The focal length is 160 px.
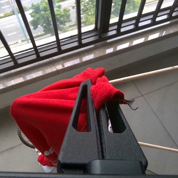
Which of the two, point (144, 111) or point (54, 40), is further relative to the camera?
point (144, 111)

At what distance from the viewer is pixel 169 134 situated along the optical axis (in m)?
1.02

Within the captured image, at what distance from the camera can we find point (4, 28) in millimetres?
726

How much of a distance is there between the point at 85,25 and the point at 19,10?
40.8 centimetres

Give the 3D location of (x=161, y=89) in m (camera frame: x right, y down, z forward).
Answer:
(0.522, 0.004, 1.189)

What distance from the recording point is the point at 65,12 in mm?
799

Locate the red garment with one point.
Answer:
(44, 111)

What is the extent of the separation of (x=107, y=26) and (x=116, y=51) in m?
0.16

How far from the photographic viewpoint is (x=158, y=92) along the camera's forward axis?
1.18 m

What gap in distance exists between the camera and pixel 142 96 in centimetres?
115.7

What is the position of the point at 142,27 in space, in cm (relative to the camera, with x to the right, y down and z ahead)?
(34.7, -39.8, 106.5)

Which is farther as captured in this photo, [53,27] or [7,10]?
[53,27]

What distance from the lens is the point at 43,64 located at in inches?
36.99

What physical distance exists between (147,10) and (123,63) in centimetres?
36.2

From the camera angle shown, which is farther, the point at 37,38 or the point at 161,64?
the point at 161,64

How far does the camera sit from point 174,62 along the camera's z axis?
1.32 metres

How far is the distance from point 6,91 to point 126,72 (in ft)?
2.81

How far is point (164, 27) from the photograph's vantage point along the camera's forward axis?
3.698ft
